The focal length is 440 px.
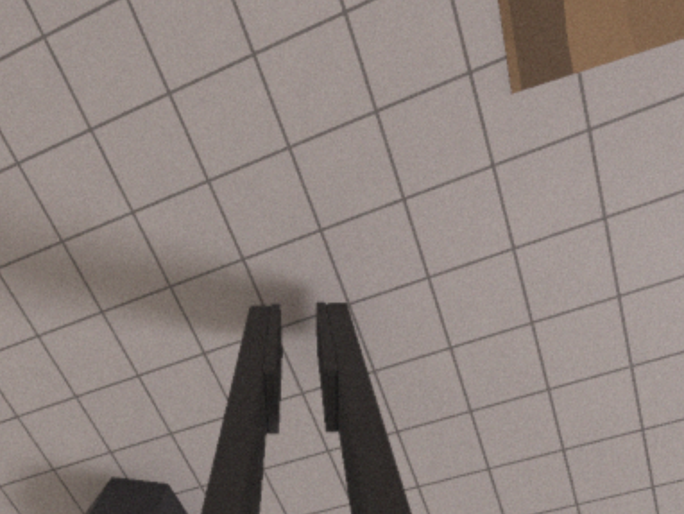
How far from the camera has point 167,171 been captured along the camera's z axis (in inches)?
4.14

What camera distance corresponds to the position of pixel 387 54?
0.335ft

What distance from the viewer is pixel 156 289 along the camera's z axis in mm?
113

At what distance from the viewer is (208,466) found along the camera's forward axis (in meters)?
0.130

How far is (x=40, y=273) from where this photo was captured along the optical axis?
0.360ft

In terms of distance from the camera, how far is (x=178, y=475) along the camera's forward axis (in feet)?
0.429

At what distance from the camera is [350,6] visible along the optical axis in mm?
99

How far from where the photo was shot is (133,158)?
10.4 cm
